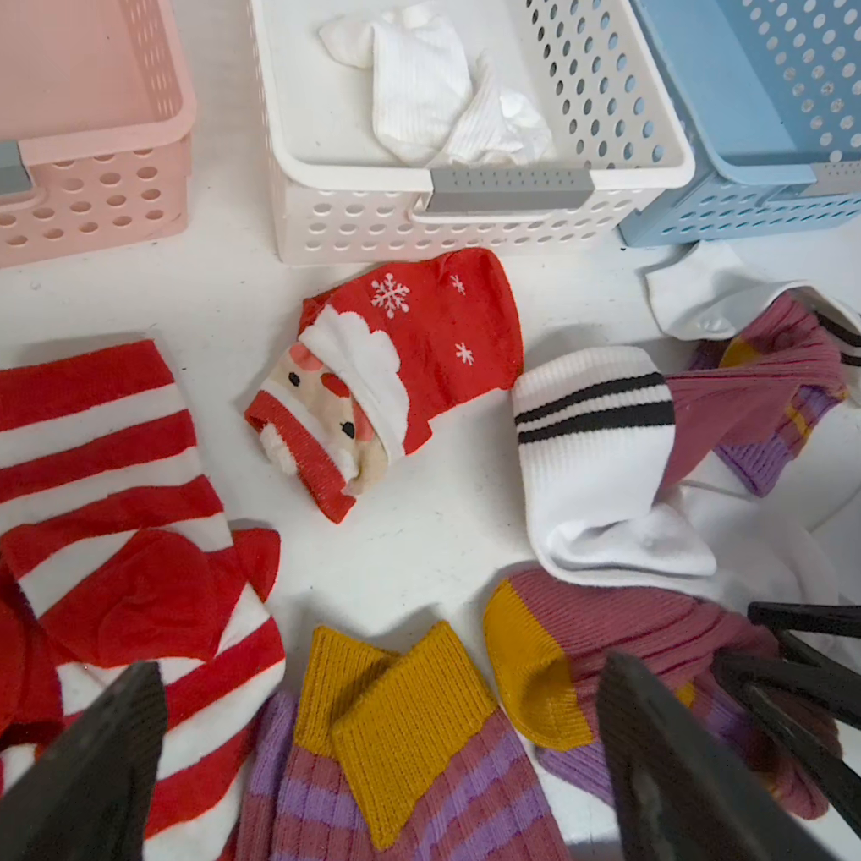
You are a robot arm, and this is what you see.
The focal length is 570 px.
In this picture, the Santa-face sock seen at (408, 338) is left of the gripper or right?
Right
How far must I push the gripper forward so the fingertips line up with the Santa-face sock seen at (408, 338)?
20.4cm
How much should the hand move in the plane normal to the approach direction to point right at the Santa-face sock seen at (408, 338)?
1.2cm right, 3.3cm down
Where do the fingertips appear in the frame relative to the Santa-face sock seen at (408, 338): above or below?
Below
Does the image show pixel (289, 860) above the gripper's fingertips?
No
